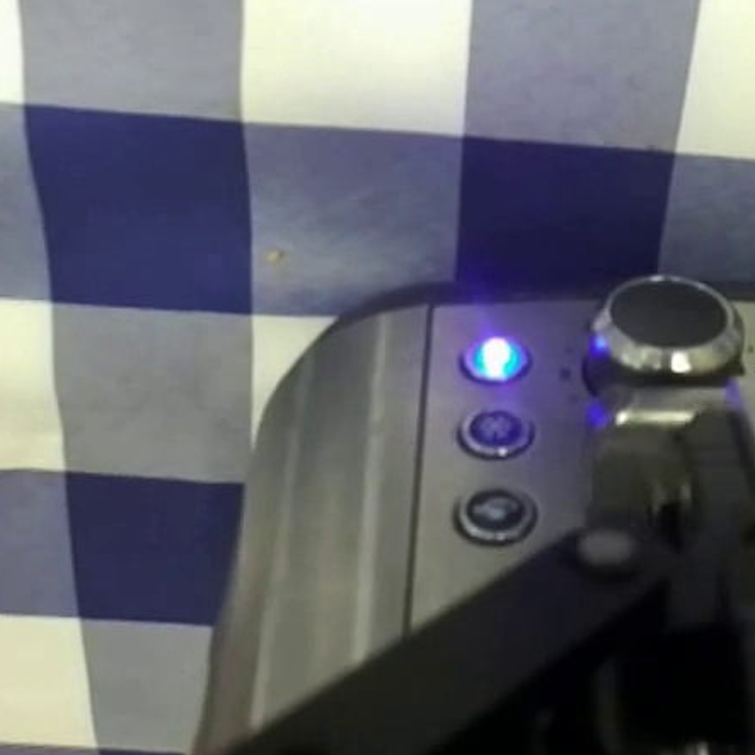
If a cover slid in from the right edge of the image, would the blue-lit button at (496, 358) be hidden after or before the round knob?
after
If the round knob were slid sideways to the farther side edge of the photo, which edge would it reach, right or left?
left
